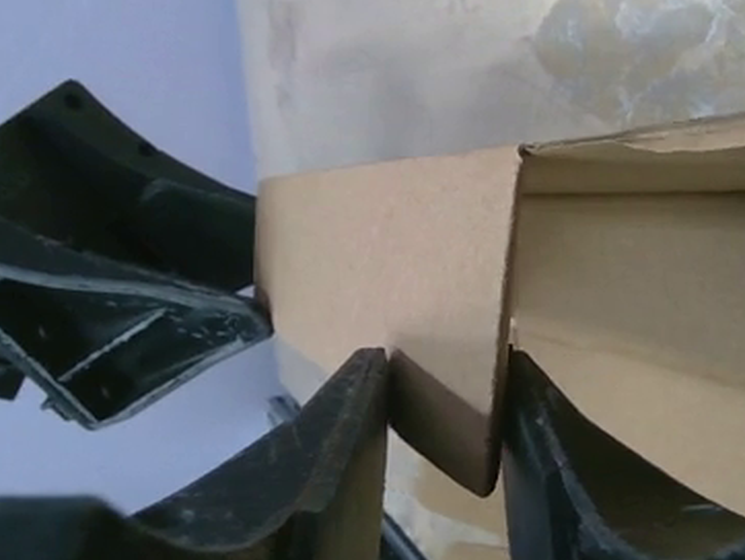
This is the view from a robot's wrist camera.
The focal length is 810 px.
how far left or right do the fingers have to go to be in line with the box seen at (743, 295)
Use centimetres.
7.2 centimetres right

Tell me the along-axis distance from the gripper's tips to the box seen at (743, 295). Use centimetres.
3.8 centimetres

